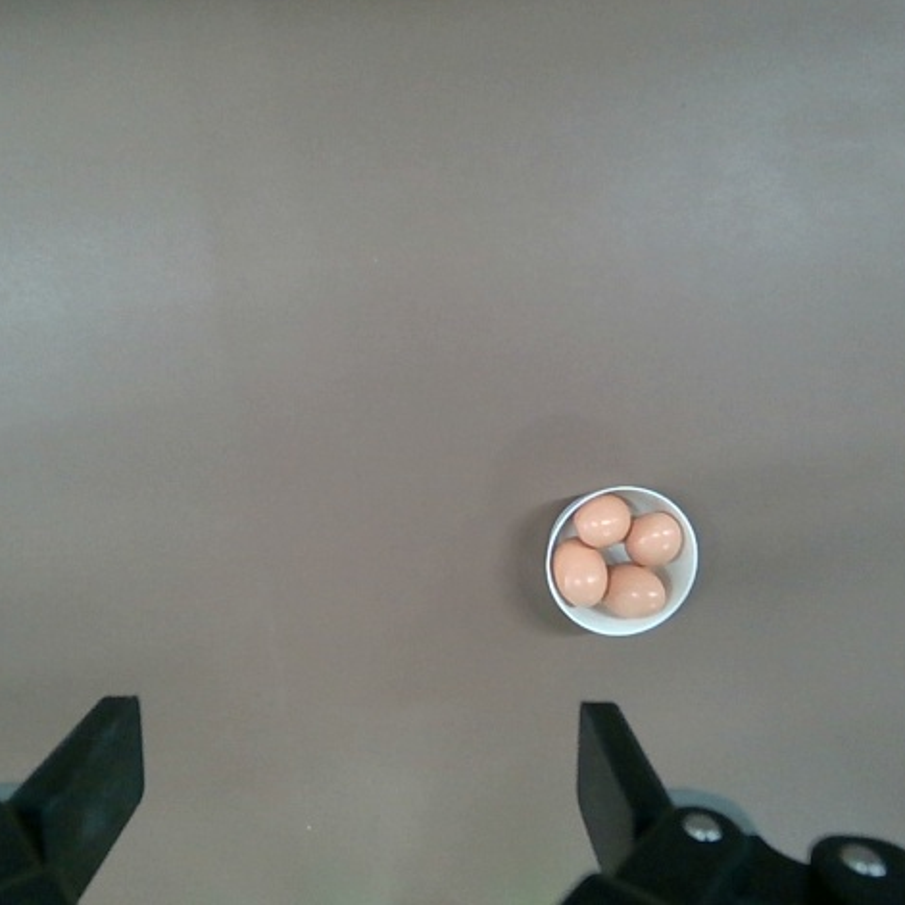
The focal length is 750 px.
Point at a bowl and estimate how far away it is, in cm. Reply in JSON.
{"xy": [677, 577], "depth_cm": 58.9}
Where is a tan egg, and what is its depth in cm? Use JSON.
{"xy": [600, 521], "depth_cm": 56.9}
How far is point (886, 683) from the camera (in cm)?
64.2
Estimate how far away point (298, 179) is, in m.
0.571
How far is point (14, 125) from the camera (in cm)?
55.8
